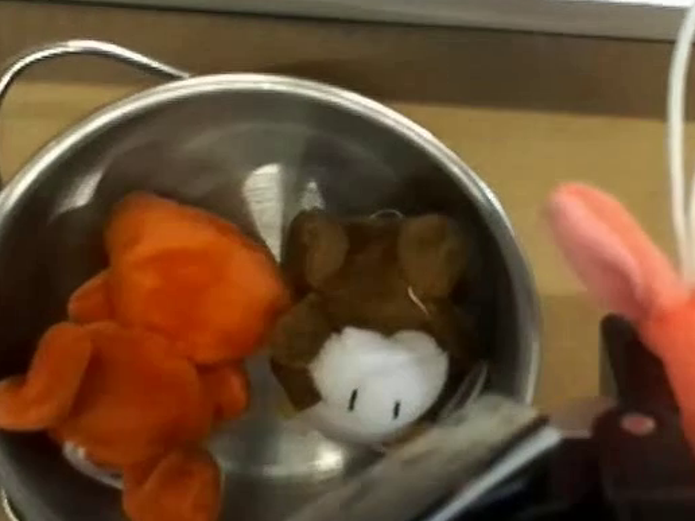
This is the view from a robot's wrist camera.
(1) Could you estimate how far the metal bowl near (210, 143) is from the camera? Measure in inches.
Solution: 9.7 inches
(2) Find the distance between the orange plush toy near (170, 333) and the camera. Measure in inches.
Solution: 9.2 inches
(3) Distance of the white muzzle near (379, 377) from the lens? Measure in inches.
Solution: 9.2 inches
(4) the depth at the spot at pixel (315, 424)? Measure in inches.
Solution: 9.8 inches
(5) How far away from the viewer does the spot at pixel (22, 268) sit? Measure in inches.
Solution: 9.0 inches
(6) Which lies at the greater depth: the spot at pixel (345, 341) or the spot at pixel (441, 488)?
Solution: the spot at pixel (345, 341)
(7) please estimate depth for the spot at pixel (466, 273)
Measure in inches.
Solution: 9.2 inches
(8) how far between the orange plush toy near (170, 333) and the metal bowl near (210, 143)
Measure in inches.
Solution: 1.9 inches
